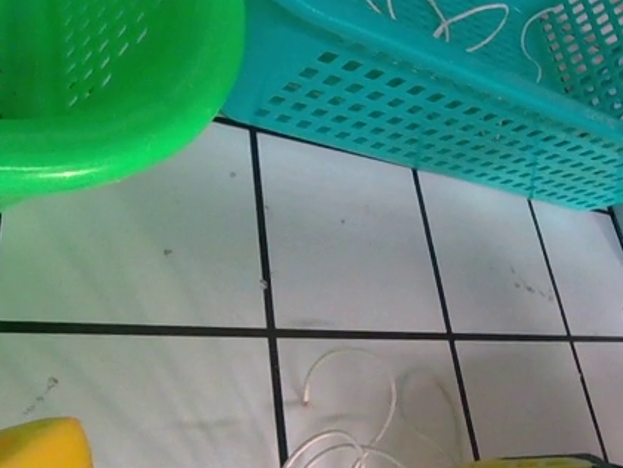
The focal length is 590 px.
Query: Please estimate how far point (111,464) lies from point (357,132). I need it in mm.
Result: 170mm
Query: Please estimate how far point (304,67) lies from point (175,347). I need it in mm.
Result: 114mm
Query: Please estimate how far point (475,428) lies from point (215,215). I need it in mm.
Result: 157mm
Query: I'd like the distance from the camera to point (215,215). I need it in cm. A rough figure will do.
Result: 25cm
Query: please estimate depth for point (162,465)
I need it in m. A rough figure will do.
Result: 0.20m
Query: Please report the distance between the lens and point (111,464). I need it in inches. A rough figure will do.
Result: 8in
